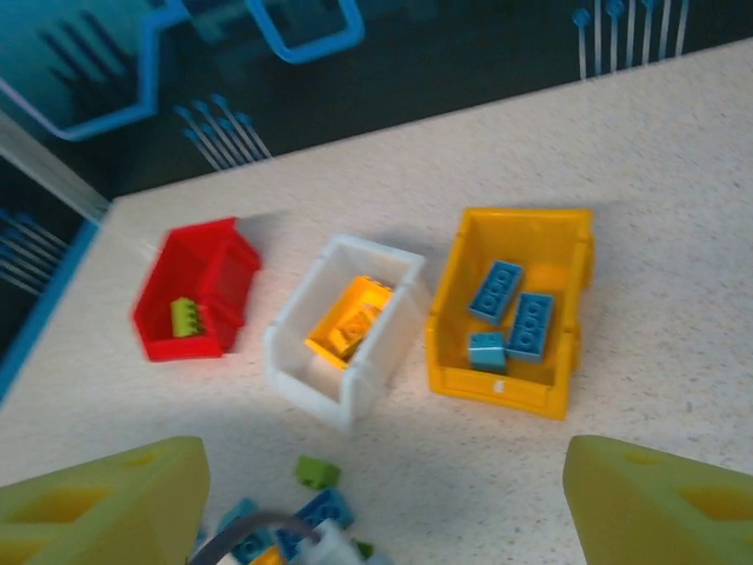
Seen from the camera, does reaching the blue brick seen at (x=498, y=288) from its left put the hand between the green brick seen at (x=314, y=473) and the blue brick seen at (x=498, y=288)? yes
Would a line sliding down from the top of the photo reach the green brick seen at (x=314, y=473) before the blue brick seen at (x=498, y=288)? no
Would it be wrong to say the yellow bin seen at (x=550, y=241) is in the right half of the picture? no
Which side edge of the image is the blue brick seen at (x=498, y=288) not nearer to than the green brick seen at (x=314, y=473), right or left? left
